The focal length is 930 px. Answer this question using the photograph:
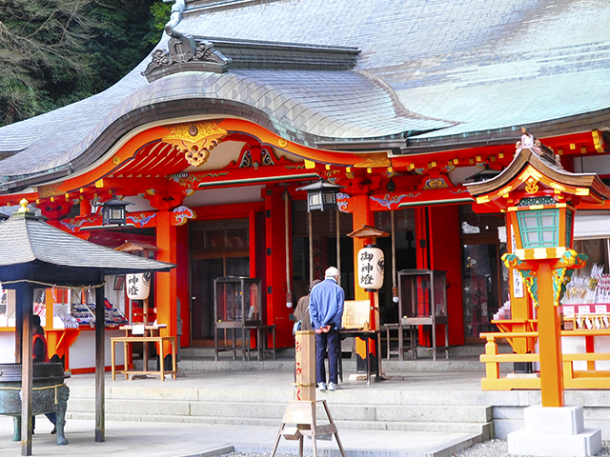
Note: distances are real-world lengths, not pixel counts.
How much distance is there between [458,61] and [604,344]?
4.87m

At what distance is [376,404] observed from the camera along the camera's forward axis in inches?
349

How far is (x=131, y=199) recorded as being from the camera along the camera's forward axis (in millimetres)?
12952

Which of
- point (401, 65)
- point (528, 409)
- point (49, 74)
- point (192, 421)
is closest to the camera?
point (528, 409)

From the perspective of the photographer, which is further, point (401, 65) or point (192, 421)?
point (401, 65)

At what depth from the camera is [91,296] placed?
12.8 meters

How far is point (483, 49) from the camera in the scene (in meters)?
12.7

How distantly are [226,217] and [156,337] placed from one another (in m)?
3.33

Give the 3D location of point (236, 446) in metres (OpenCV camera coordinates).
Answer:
(-0.57, 1.83, 7.82)

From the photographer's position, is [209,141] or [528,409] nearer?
[528,409]

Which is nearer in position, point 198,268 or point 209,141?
point 209,141

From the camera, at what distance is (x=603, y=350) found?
9138mm

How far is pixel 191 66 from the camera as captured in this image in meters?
10.6

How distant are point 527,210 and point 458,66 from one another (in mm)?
5257

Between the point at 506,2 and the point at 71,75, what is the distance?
67.3 feet

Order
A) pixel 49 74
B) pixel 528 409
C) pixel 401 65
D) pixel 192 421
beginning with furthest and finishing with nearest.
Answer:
pixel 49 74 → pixel 401 65 → pixel 192 421 → pixel 528 409

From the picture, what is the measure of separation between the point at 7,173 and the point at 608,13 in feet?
26.6

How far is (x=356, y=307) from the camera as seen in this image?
1030 cm

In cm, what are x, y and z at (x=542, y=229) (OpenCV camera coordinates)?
(190, 1, 756)

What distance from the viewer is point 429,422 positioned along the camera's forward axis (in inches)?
338

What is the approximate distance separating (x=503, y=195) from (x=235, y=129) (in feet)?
12.2

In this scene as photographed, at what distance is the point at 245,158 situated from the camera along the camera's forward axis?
38.8ft

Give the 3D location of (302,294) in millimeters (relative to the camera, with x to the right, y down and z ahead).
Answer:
(-43, 1014, 14318)
